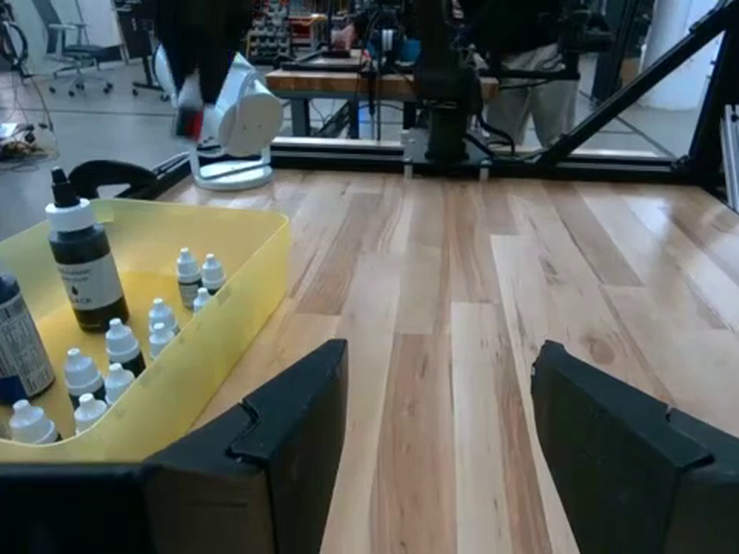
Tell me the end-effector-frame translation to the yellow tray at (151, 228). left by 23.3 cm, then down by 4.9 cm, then forward by 32.7 cm
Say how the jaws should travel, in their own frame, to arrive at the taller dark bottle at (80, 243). left by 23.5 cm, then down by 3.7 cm, then forward by 23.3 cm
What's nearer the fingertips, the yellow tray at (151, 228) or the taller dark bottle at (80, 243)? the taller dark bottle
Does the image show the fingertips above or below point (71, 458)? above
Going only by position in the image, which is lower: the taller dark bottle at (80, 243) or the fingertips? the fingertips
